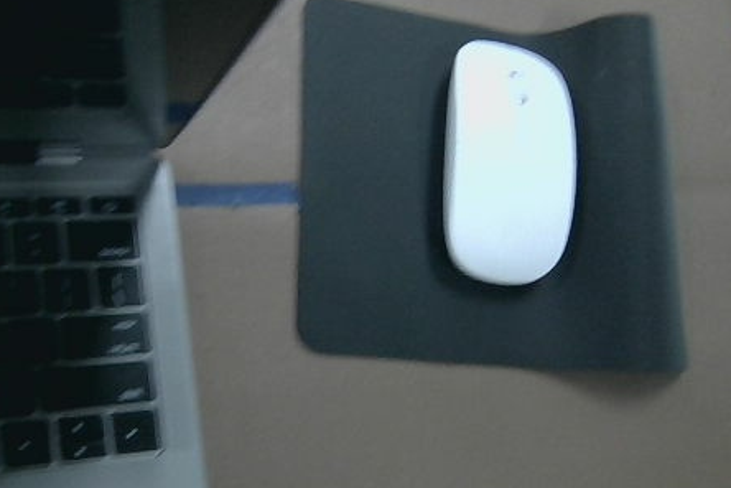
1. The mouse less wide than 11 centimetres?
Yes
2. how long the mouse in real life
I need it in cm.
11.1
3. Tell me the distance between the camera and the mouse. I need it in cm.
33.4
